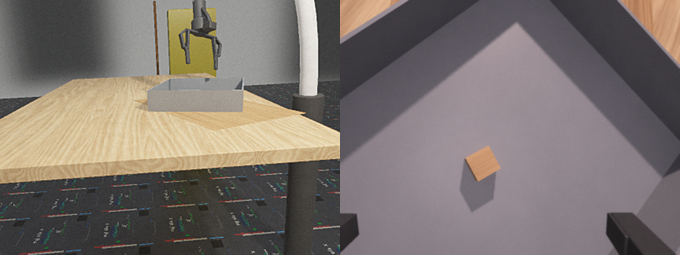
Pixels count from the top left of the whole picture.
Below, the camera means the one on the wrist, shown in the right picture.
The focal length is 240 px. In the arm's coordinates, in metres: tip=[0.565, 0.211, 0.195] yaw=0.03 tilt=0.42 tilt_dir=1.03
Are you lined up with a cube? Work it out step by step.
Cube: at (482, 163)
Spot straight below the gripper: (467, 198)
Offset right in the image ≈ 0.010 m
Offset up in the image ≈ 0.028 m
Image right, in the arm's axes = (cos(yaw), sin(yaw)) = (cos(0.03), sin(0.03)) = (1.000, 0.030)
Image up, in the arm's axes = (-sin(yaw), cos(yaw)) = (-0.030, 1.000)
Move = offset right × image right + offset up × image up = 0.010 × (1.000, 0.030) + 0.028 × (-0.030, 1.000) = (0.009, 0.028) m
Goal = tip + move = (0.565, 0.211) + (0.009, 0.028) = (0.574, 0.239) m
Length of the move = √(0.009² + 0.028²) = 0.029 m
Lined up (within 0.02 m)? 0.029 ≥ 0.02, so no
